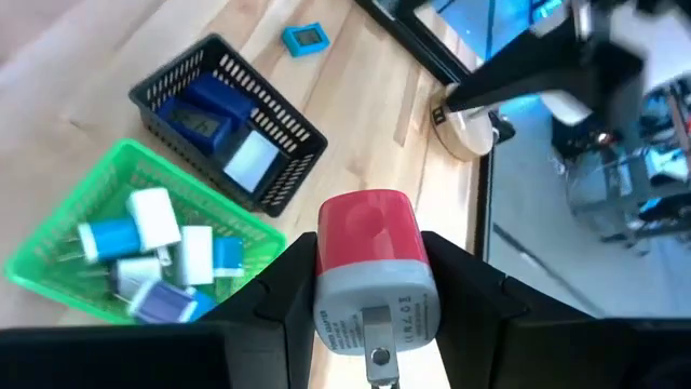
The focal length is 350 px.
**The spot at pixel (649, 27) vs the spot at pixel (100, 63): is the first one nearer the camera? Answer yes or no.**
Yes.

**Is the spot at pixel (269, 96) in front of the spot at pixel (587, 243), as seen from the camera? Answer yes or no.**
Yes.

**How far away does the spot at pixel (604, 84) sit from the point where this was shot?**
186mm.

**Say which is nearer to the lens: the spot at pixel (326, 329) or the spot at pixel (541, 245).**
The spot at pixel (326, 329).

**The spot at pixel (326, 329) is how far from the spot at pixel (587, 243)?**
3712mm.

